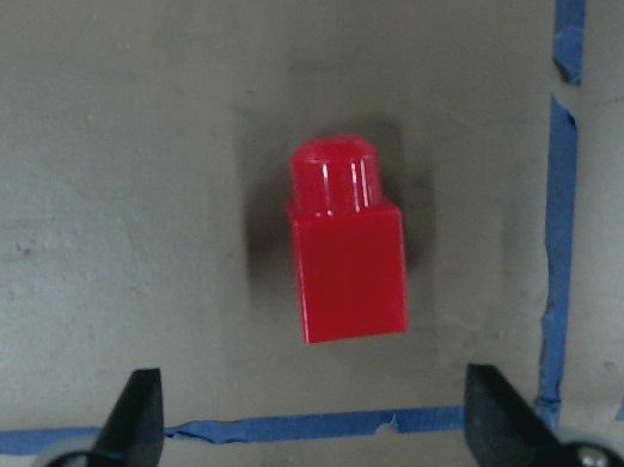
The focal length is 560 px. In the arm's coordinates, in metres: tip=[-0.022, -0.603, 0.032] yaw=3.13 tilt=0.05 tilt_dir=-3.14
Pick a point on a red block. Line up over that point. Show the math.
Red block: pixel (346, 225)
Where the gripper would land: (299, 336)
Gap right in the image ≈ 0.010 m
Gap up in the image ≈ 0.046 m
Image right, in the arm's axes = (cos(yaw), sin(yaw)) = (cos(3.13), sin(3.13)) = (-1.000, 0.012)
Image up, in the arm's axes = (-sin(yaw), cos(yaw)) = (-0.012, -1.000)
Move = gap right × image right + gap up × image up = 0.010 × (-1.000, 0.012) + 0.046 × (-0.012, -1.000) = (-0.011, -0.046) m
New position = tip + move = (-0.022, -0.603) + (-0.011, -0.046) = (-0.033, -0.649) m
Length of the move = √((-0.011)² + (-0.046)²) = 0.047 m
Already lined up (within 0.02 m)? 0.047 ≥ 0.02, so no
